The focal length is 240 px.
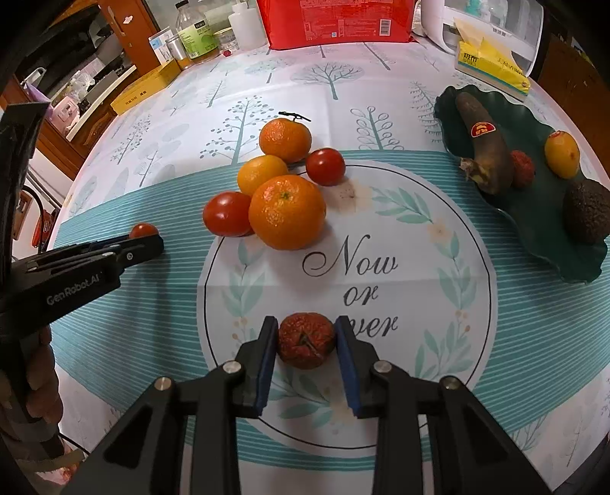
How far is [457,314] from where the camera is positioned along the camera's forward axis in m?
0.12

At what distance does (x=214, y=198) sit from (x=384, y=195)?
0.12m

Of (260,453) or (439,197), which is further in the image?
(439,197)

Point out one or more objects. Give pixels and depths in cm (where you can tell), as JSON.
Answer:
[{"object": "red package", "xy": [336, 18]}, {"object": "red fruit", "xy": [522, 169]}, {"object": "wrinkled dark-red fruit", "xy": [307, 339], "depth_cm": 10.3}, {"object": "avocado", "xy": [587, 216]}, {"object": "tissue pack", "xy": [491, 67]}, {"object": "dark banana", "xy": [485, 147], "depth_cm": 11.3}]

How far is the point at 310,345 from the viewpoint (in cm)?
10.2

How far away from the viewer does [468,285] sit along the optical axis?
121 mm

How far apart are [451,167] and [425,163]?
0.03 m

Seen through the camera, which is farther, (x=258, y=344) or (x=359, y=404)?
(x=258, y=344)

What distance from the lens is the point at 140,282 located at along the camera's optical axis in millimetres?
159

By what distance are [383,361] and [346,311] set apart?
0.175 ft

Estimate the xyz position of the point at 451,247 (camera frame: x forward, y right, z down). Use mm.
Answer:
(131, 96, -10)

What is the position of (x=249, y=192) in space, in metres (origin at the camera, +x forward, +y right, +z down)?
(0.145, -0.037, -0.046)

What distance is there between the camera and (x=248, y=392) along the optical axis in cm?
6.8

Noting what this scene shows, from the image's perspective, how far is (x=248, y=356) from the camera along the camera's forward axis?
0.09 m

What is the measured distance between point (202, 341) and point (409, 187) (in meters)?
0.18

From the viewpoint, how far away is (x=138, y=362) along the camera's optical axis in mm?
135

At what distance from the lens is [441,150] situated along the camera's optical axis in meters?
0.16

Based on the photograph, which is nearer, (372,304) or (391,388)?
(391,388)
